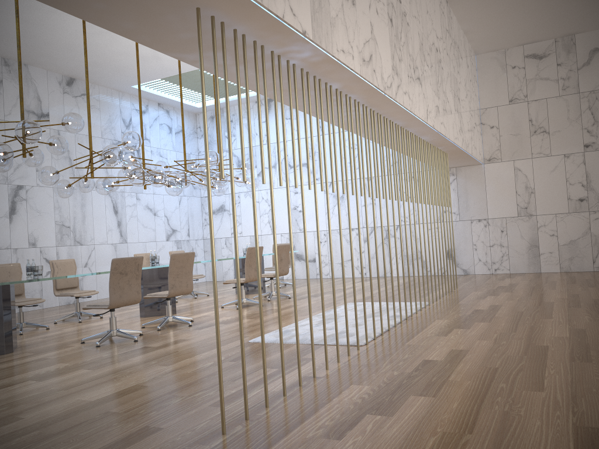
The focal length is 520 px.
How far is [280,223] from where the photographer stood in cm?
1417

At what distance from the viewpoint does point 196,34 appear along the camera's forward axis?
11.5 ft

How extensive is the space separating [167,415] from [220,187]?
253 inches

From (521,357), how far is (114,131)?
1098 centimetres

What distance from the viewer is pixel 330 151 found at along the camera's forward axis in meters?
4.60

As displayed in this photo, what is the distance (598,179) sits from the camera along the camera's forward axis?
1074 centimetres

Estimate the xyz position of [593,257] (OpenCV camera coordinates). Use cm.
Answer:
(611, 69, 1079)

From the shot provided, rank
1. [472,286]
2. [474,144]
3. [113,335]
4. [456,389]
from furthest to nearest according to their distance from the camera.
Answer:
[474,144]
[472,286]
[113,335]
[456,389]

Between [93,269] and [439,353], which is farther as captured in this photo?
[93,269]

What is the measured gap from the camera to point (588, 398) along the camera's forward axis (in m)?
3.13

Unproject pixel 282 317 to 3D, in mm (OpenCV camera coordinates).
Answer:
(-233, 1296, 7252)

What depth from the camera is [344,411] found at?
3181 mm

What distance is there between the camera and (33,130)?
596 cm

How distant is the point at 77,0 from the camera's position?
9.61 ft

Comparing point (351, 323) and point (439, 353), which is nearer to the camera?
point (439, 353)

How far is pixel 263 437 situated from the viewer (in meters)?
2.86

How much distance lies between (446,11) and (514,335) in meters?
6.05

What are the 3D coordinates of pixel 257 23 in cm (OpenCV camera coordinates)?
(-27, -131, 338)

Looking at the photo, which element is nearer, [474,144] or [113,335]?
[113,335]

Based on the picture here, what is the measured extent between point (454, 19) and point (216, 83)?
7.74 metres

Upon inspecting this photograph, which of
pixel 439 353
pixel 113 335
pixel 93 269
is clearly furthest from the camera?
pixel 93 269

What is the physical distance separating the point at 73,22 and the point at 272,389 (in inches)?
306

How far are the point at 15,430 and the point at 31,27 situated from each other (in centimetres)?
788
